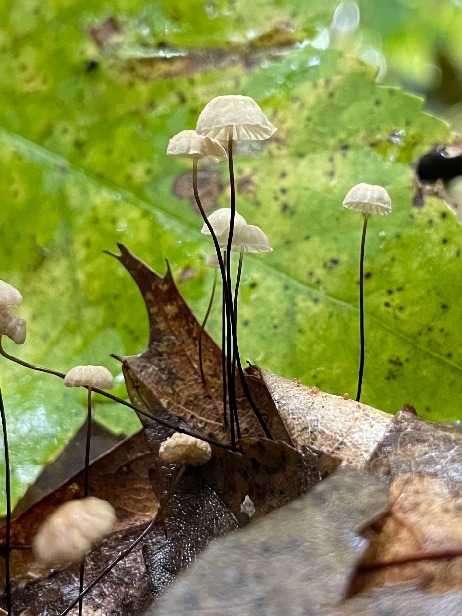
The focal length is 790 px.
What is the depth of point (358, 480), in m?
0.078
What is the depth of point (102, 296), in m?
0.134
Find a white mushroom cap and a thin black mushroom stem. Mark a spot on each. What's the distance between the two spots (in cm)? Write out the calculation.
White mushroom cap: at (72, 531), depth ≈ 8.0 cm
Thin black mushroom stem: at (231, 307), depth ≈ 9.6 cm
Difference across the image ≈ 2.8 cm
Depth difference = 9.6 - 8.0 = 1.6 cm
Straight-line distance = sqrt(difference across the image^2 + depth difference^2) = sqrt(2.8^2 + 1.6^2) = 3.2 cm
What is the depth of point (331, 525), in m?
0.075
